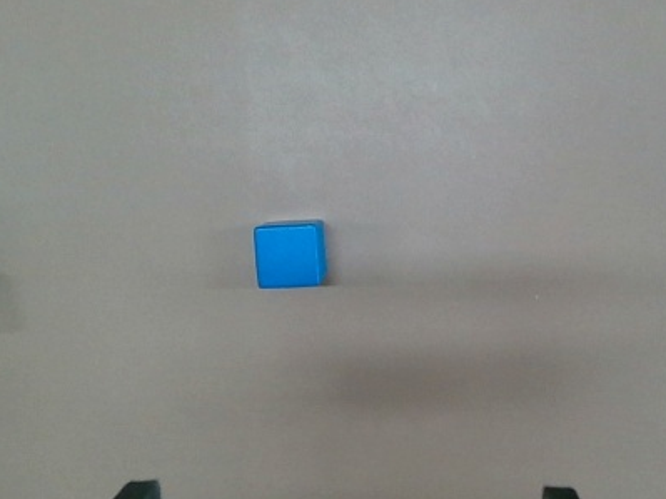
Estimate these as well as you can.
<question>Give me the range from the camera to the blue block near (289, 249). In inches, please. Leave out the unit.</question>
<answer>20.1</answer>
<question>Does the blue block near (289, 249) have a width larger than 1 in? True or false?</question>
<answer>true</answer>
